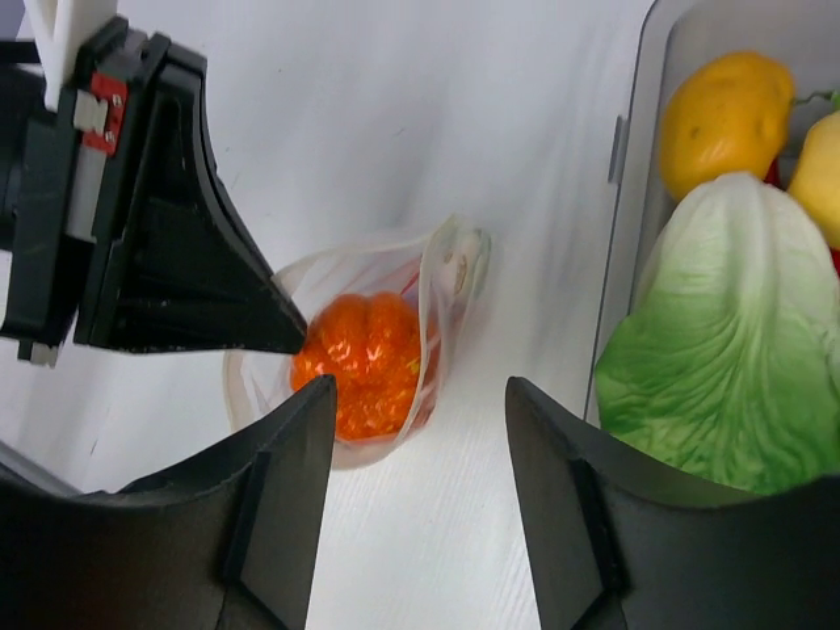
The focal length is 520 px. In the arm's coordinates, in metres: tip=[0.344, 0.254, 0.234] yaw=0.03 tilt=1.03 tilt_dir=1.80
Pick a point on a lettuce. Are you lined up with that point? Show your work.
Lettuce: at (715, 377)
Going straight down, the gripper lands at: (521, 385)
Gap right in the picture ~ 0.101 m
Gap up in the picture ~ 0.003 m
Picture right, in the arm's axes = (cos(yaw), sin(yaw)) = (cos(0.03), sin(0.03)) = (1.000, 0.030)
Picture up, in the arm's axes = (-sin(yaw), cos(yaw)) = (-0.030, 1.000)
Move = gap right * picture right + gap up * picture up = 0.101 * (1.000, 0.030) + 0.003 * (-0.030, 1.000) = (0.101, 0.006) m
New position = tip + move = (0.344, 0.254) + (0.101, 0.006) = (0.445, 0.260) m
Length of the move = sqrt(0.101**2 + 0.006**2) = 0.101 m
Lined up (within 0.02 m)? 0.101 >= 0.02, so no
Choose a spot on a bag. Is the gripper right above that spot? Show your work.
Bag: at (403, 294)
Going straight down, the gripper lands at: (521, 385)
Gap right in the picture ~ -0.037 m
Gap up in the picture ~ 0.044 m
Picture right, in the arm's axes = (cos(yaw), sin(yaw)) = (cos(0.03), sin(0.03)) = (1.000, 0.030)
Picture up, in the arm's axes = (-sin(yaw), cos(yaw)) = (-0.030, 1.000)
Move = gap right * picture right + gap up * picture up = -0.037 * (1.000, 0.030) + 0.044 * (-0.030, 1.000) = (-0.038, 0.043) m
New position = tip + move = (0.344, 0.254) + (-0.038, 0.043) = (0.306, 0.297) m
Length of the move = sqrt((-0.038)**2 + 0.043**2) = 0.057 m
Lined up (within 0.02 m)? 0.057 >= 0.02, so no
